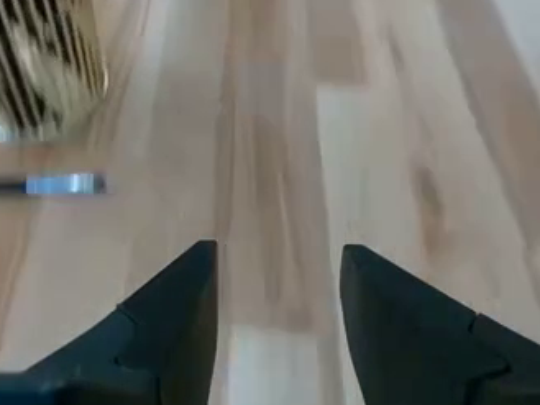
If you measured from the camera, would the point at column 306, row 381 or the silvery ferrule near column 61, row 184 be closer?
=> the point at column 306, row 381
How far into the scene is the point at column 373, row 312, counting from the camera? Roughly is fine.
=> 4 inches
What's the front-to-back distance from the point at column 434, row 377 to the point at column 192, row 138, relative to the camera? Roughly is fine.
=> 8 inches
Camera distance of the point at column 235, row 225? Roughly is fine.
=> 10 inches
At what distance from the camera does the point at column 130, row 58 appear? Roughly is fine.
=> 12 inches
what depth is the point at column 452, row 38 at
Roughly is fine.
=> 13 inches
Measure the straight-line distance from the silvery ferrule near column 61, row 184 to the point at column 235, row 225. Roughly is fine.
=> 3 inches
